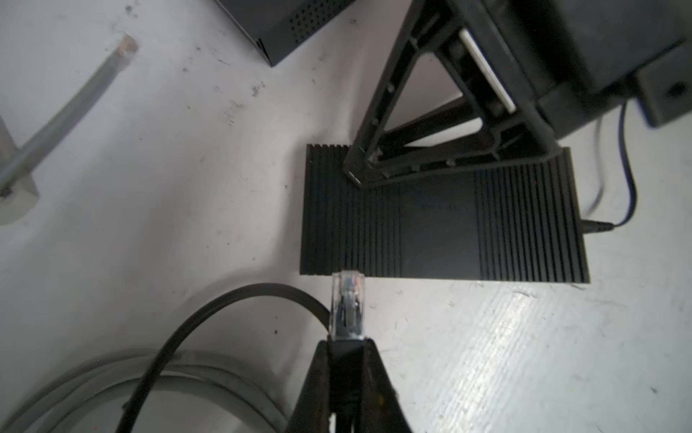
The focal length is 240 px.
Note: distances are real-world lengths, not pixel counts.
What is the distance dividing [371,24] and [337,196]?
0.131 m

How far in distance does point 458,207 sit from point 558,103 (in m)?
0.060

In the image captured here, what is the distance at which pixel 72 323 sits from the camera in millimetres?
147

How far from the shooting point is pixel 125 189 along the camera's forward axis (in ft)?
0.528

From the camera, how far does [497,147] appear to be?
85 mm

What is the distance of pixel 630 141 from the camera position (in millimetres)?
154

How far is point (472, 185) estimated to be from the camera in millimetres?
126

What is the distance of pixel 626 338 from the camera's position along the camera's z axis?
0.440ft

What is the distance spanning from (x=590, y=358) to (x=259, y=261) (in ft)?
0.635

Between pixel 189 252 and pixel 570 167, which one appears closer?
pixel 570 167

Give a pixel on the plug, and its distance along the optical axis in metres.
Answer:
(348,300), 0.088 metres

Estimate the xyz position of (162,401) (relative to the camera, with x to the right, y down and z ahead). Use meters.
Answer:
(-0.103, 0.100, 0.137)

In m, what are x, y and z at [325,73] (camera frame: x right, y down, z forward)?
(-0.013, -0.090, 0.171)

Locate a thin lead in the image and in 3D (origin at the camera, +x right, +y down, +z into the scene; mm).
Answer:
[599, 224], at (150, 7, 142)

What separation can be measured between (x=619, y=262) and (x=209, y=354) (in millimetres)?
244

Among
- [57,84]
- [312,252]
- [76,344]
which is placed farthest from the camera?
[57,84]

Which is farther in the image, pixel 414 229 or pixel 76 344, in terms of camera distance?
pixel 76 344

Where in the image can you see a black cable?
(262, 289)

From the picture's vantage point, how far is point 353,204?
12.6 centimetres

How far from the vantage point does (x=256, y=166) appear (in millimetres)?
160
